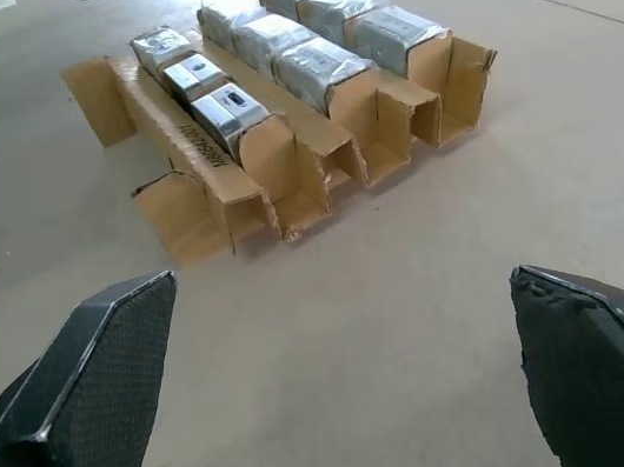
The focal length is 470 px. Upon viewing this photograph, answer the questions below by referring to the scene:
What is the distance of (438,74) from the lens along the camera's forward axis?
0.230m

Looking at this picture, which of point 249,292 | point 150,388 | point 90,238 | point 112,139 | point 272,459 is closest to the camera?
point 150,388

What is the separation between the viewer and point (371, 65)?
21.2 centimetres

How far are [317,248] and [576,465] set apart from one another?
0.445 feet

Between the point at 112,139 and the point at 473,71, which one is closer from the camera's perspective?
the point at 473,71

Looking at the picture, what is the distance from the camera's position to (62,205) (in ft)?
0.845

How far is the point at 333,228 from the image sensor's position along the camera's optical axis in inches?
8.18

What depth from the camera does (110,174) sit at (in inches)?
10.75

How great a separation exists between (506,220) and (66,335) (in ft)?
0.559

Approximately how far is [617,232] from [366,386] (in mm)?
112

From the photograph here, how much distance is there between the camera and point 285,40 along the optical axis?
24.7 cm

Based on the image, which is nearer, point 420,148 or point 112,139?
point 420,148

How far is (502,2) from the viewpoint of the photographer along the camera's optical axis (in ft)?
1.094

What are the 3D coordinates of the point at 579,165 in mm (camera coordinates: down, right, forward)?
(-30, 116, 205)

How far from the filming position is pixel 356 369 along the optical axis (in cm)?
15.5

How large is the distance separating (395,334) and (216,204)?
86 mm

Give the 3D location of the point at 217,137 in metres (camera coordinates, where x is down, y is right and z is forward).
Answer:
(-0.043, -0.043, 0.210)

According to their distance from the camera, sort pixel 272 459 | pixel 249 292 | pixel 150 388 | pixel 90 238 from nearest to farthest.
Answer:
pixel 150 388, pixel 272 459, pixel 249 292, pixel 90 238

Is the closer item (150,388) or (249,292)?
(150,388)

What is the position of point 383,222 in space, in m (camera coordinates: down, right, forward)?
(-0.005, 0.031, 0.204)

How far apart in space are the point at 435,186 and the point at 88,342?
0.179m

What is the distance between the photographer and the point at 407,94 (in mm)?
212
